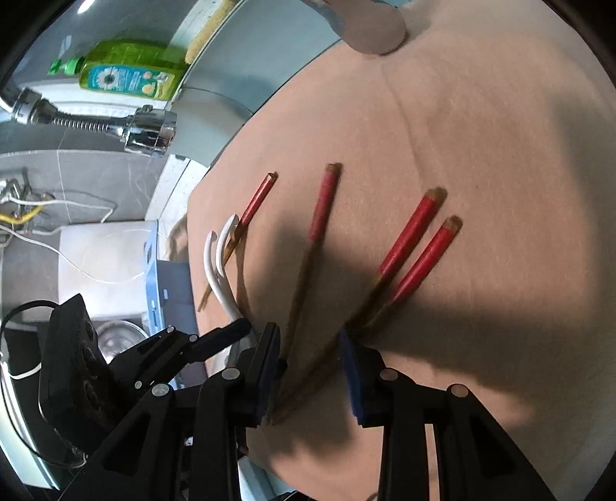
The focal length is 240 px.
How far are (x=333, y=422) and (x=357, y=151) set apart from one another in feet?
0.59

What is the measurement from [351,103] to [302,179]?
0.06m

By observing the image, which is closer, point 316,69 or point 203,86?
point 316,69

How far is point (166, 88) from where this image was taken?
25.6 cm

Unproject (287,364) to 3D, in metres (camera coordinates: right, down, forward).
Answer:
(-0.017, 0.074, 0.172)

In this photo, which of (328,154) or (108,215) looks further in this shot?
(108,215)

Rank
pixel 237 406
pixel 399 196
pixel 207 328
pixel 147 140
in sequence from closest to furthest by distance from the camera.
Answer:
pixel 237 406 < pixel 399 196 < pixel 147 140 < pixel 207 328

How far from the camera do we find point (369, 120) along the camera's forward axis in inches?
4.68

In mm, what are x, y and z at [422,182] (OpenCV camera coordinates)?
(55, -42, 102)

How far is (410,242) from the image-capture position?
0.346ft

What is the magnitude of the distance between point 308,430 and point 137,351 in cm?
15.6

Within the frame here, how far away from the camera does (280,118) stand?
175 mm

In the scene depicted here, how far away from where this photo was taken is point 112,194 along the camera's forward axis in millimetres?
440

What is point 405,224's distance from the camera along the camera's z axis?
4.31 inches

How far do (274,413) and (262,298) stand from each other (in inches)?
4.31

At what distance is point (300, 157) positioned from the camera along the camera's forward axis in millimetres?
159

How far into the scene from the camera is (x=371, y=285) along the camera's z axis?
0.401 feet
